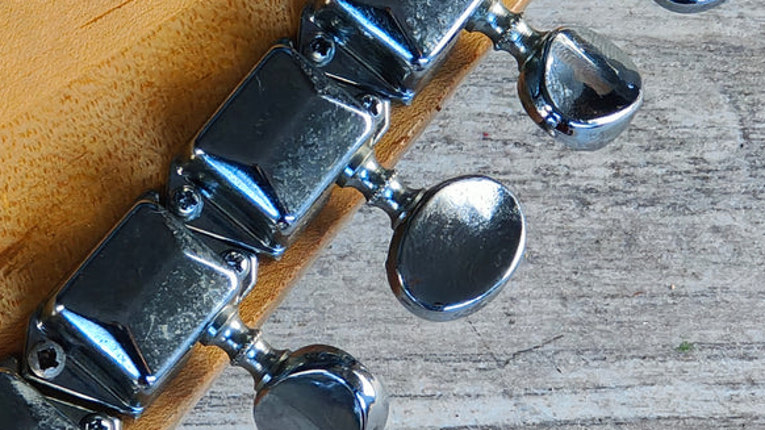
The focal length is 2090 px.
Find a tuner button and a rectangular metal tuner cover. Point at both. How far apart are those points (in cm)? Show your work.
Tuner button: pixel (456, 246), depth ≈ 24.8 cm
Rectangular metal tuner cover: pixel (133, 310), depth ≈ 24.4 cm
Offset across the image ≈ 3.9 cm
Depth offset = 24.8 - 24.4 = 0.4 cm
Total distance = √(offset across the image² + depth offset²) = √(3.9² + 0.4²) = 3.9 cm
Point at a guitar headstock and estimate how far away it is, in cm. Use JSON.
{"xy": [230, 150], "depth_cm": 24.9}
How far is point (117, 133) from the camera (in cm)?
25.7
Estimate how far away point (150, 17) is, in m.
0.260
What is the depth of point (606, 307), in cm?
31.1
